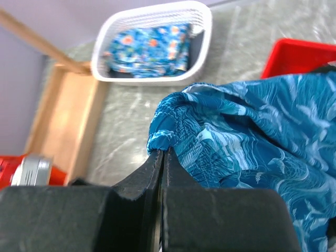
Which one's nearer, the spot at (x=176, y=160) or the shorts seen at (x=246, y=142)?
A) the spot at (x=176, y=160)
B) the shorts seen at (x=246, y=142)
A
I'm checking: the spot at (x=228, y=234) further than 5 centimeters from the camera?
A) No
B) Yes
A
